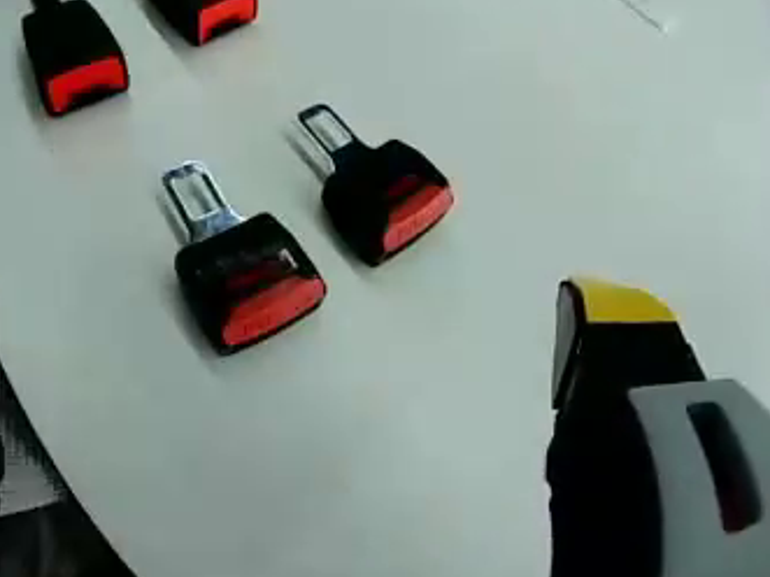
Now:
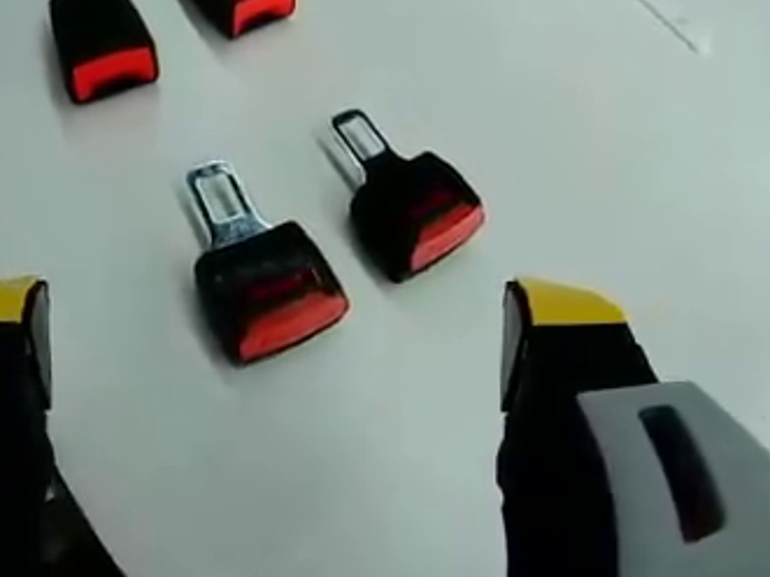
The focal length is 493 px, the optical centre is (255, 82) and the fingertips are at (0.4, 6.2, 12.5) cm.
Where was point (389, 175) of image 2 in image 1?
[357, 164]
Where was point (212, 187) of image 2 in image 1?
[187, 186]
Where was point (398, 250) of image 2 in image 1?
[371, 234]
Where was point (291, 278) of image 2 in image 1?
[269, 266]
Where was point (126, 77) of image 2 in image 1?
[99, 88]
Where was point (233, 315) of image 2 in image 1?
[215, 306]
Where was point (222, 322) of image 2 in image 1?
[205, 313]
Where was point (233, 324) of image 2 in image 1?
[216, 315]
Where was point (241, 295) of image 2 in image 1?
[222, 287]
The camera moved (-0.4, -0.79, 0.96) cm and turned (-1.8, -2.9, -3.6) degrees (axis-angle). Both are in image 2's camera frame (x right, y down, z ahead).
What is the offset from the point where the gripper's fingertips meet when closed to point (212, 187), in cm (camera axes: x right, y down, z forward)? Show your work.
Same point in image 1: (187, 186)
Lens distortion: small
With the camera's turn undone = (187, 186) rotated by (1.8, 2.9, 3.6) degrees = (207, 166)
Shift in y = 166 − 187 = -21 px
Pixels from centre = 166 − 82 = 84 px
Depth = (focal length × move down − pixels from centre × move ahead) / shift = (493 × (-0.79) − 84 × 0.96) / (-21) = (-389.47 − 80.64) / (-21) = -470.11 / (-21) = 22.4 cm
Right of the camera = (x − centre x) × depth / focal length = (212 − 255) × 22.4 / 493 = -2.0 cm
Down from the camera = (y − centre y) × depth / focal length = (187 − 82) × 22.4 / 493 = 4.8 cm
Offset = (right, down, depth) − fingertips = (-2.0, 4.8, 22.4) − (0.4, 6.2, 12.5) = (-2.4, -1.4, 9.9) cm
Between the fingers? no
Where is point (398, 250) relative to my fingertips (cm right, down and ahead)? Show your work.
Same point in image 1: (371, 234)
Lens distortion: too large to triangulate
Estimated depth ≈ 19.9 cm
Right of the camera ≈ 6.2 cm
Down from the camera ≈ 7.3 cm
Offset = (right, down, depth) − fingertips = (6.2, 7.3, 19.9) − (0.4, 6.2, 12.5) = (5.8, 1.1, 7.4) cm
Between the fingers? no
